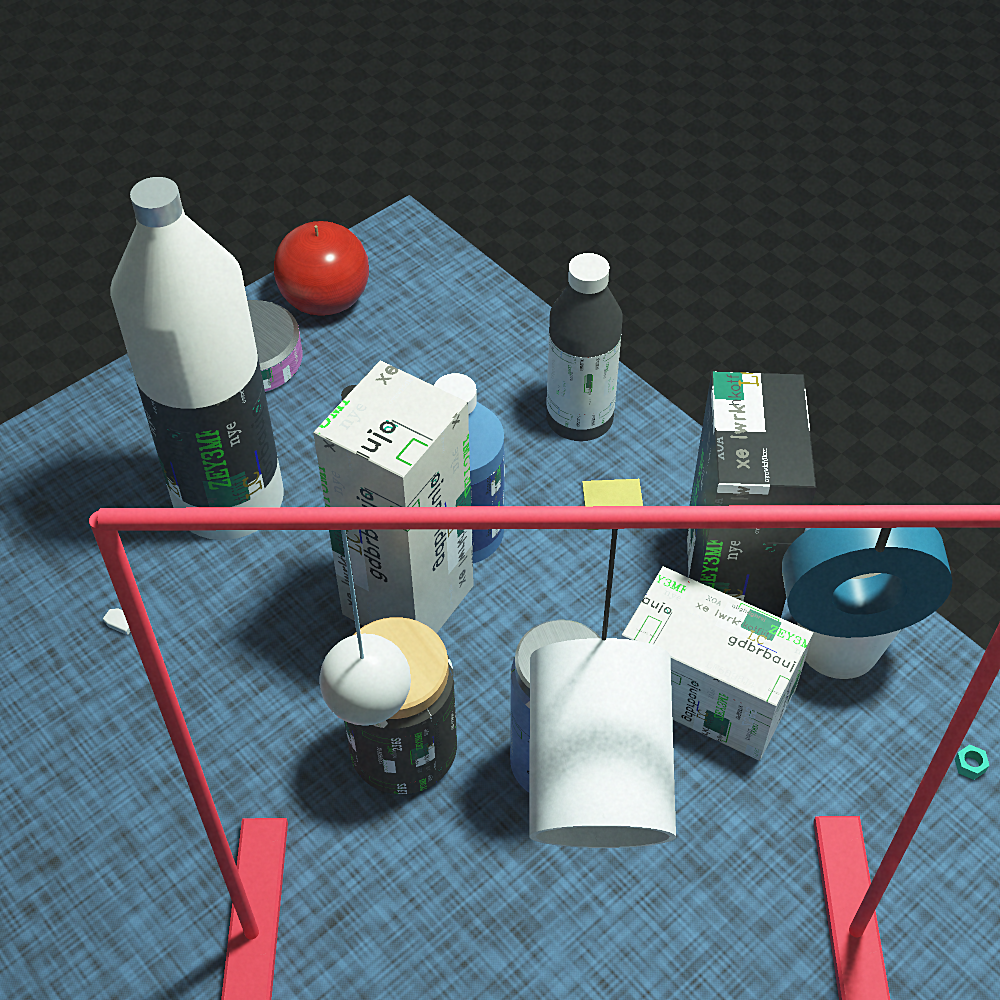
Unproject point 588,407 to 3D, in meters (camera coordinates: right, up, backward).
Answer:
(0.071, 0.074, -1.164)

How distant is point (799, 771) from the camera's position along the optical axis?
1.013 m

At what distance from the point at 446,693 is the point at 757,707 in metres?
0.209

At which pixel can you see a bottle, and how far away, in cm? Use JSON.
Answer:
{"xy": [583, 352], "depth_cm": 111.3}

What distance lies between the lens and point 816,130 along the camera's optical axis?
2683 millimetres

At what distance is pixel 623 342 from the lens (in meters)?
2.354

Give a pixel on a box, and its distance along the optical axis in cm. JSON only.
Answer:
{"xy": [399, 465], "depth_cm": 90.8}

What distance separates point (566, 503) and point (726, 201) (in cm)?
154.1

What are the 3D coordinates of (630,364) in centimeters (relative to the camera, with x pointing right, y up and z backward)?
(20.8, 21.6, -232.5)

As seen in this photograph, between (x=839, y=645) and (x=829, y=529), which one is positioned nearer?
(x=829, y=529)

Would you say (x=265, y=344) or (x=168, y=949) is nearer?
(x=168, y=949)

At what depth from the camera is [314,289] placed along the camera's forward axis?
4.048 feet

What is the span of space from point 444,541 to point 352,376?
278 millimetres

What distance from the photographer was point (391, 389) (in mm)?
947

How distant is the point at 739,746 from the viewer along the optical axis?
40.03 inches

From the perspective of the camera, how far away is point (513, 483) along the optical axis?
117.0 cm

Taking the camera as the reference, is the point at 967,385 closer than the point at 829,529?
No

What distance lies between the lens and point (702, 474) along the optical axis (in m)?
1.040

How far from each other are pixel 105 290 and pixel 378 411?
1.631 m
